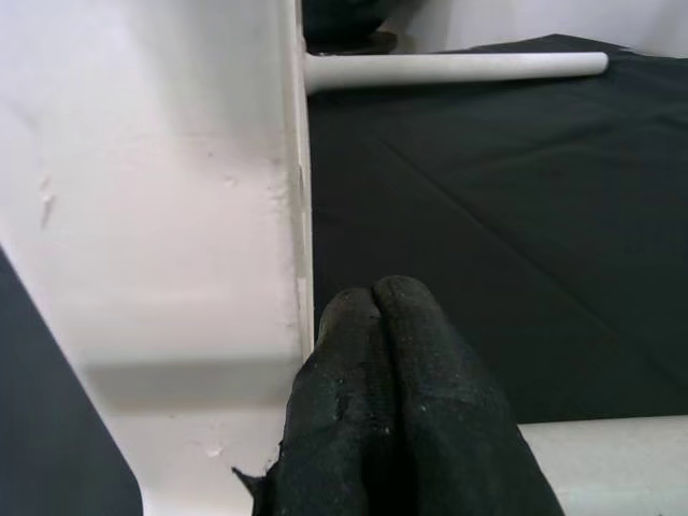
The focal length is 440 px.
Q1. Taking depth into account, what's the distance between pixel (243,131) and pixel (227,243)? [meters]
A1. 0.020

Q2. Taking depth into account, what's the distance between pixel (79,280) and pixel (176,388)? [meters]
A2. 0.033

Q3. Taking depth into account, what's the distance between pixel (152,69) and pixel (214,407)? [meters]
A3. 0.074

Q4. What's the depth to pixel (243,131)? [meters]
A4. 0.072

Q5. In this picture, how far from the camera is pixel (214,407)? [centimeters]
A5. 10.3

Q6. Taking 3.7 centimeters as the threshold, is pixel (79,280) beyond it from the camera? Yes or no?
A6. yes

